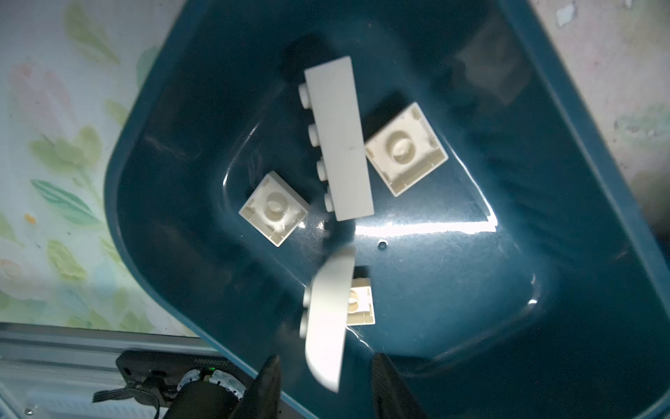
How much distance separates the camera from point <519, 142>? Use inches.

Estimated at 3.7 in.

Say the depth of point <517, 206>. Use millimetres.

Roughly 133 mm from the viewpoint.

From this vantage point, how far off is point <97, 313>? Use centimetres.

Roughly 22.0 cm.

